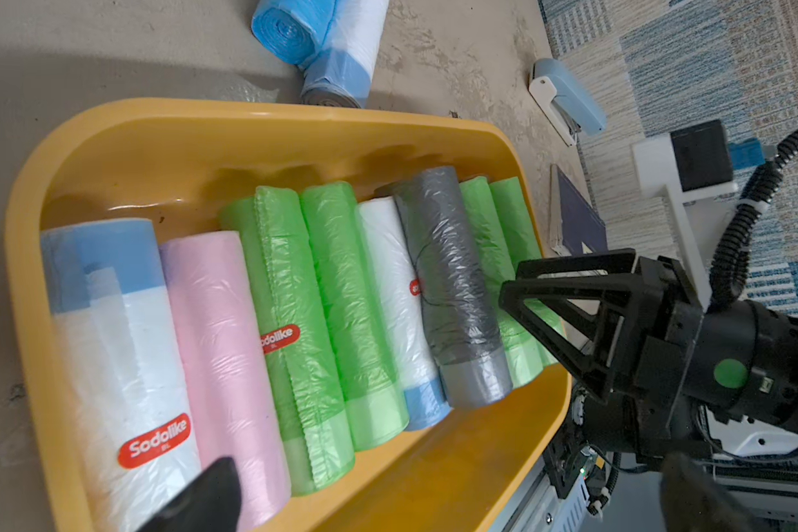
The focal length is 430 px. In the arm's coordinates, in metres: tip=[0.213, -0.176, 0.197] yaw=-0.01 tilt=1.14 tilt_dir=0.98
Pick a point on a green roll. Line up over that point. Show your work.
Green roll: at (269, 224)
Where the gripper would land: (192, 447)
Error right in the picture ≈ 0.016 m
Error up in the picture ≈ 0.098 m
Picture right, in the arm's axes = (cos(yaw), sin(yaw)) = (cos(-0.01), sin(-0.01)) = (1.000, -0.010)
Picture up, in the arm's axes = (-sin(yaw), cos(yaw)) = (0.010, 1.000)
Move = error right × picture right + error up × picture up = 0.016 × (1.000, -0.010) + 0.098 × (0.010, 1.000) = (0.017, 0.098) m
Target = tip + move = (0.213, -0.176) + (0.017, 0.098) = (0.230, -0.078) m
Length of the move = √(0.017² + 0.098²) = 0.099 m
Lined up before the move (within 0.02 m)? 0.099 ≥ 0.02, so no
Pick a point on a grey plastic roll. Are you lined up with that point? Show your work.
Grey plastic roll: at (458, 315)
Where the gripper would land: (192, 447)
Error right in the picture ≈ 0.135 m
Error up in the picture ≈ 0.068 m
Picture right, in the arm's axes = (cos(yaw), sin(yaw)) = (cos(-0.01), sin(-0.01)) = (1.000, -0.010)
Picture up, in the arm's axes = (-sin(yaw), cos(yaw)) = (0.010, 1.000)
Move = error right × picture right + error up × picture up = 0.135 × (1.000, -0.010) + 0.068 × (0.010, 1.000) = (0.136, 0.067) m
Target = tip + move = (0.213, -0.176) + (0.136, 0.067) = (0.349, -0.109) m
Length of the move = √(0.136² + 0.067²) = 0.152 m
Lined up (within 0.02 m)? 0.152 ≥ 0.02, so no
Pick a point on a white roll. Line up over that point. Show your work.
White roll: at (385, 234)
Where the gripper would land: (192, 447)
Error right in the picture ≈ 0.095 m
Error up in the picture ≈ 0.116 m
Picture right, in the arm's axes = (cos(yaw), sin(yaw)) = (cos(-0.01), sin(-0.01)) = (1.000, -0.010)
Picture up, in the arm's axes = (-sin(yaw), cos(yaw)) = (0.010, 1.000)
Move = error right × picture right + error up × picture up = 0.095 × (1.000, -0.010) + 0.116 × (0.010, 1.000) = (0.096, 0.115) m
Target = tip + move = (0.213, -0.176) + (0.096, 0.115) = (0.309, -0.061) m
Length of the move = √(0.096² + 0.115²) = 0.150 m
Lined up before the move (within 0.02 m)? 0.150 ≥ 0.02, so no
